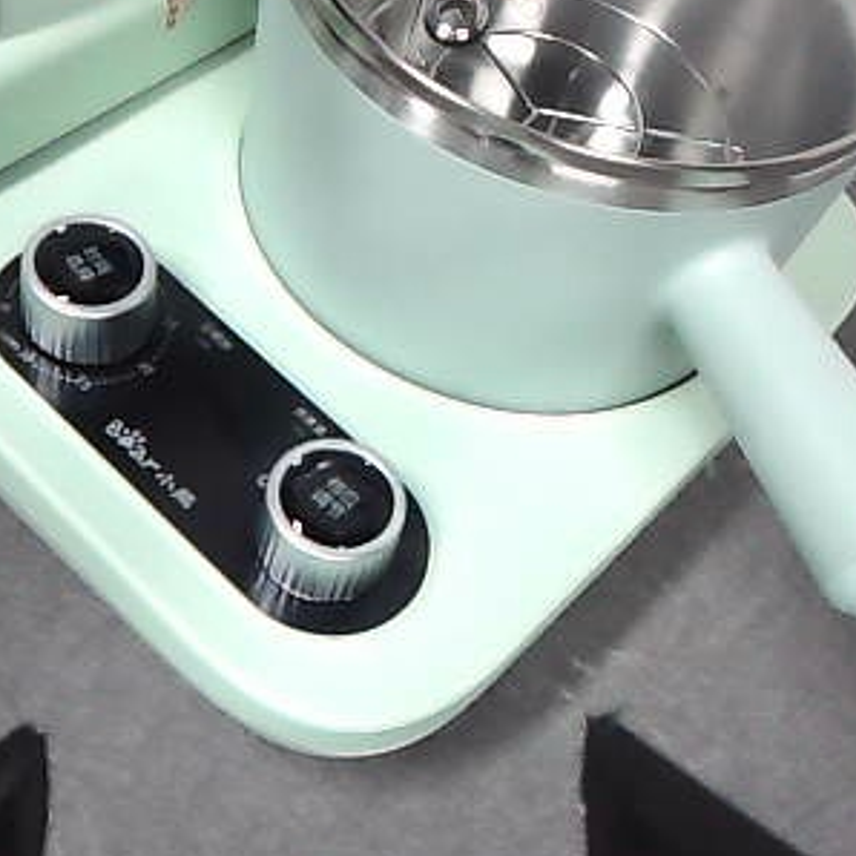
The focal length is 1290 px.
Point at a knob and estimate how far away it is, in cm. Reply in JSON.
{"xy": [90, 271], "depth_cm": 31.6}
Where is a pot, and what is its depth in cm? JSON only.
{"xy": [593, 35], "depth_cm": 37.3}
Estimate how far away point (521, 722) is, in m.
0.355
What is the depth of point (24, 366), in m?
0.320
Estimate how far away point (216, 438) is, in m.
0.320
